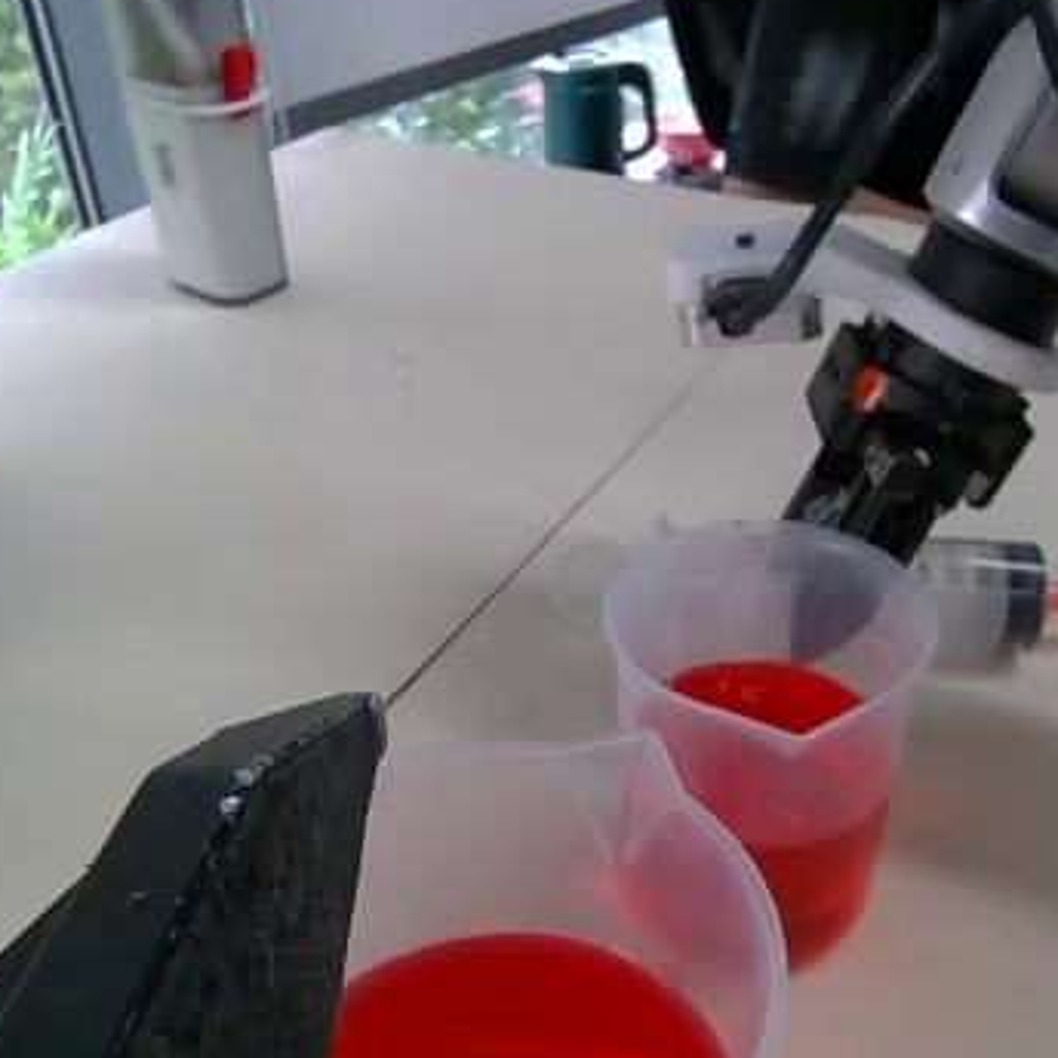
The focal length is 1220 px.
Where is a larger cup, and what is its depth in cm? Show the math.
Position in the image: (721, 595)
Edges: (684, 533), (884, 813)
Span in pixels = sqrt((884 - 684)^2 + (813 - 533)^2) = 344 px
Physical span ≈ 8.7 cm
Depth = focal length * physical span / span in pixels = 1220 * 8.7 / 344 = 30.9 cm
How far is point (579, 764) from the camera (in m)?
0.23
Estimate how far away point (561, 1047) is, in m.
0.25
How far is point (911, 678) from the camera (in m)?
0.28
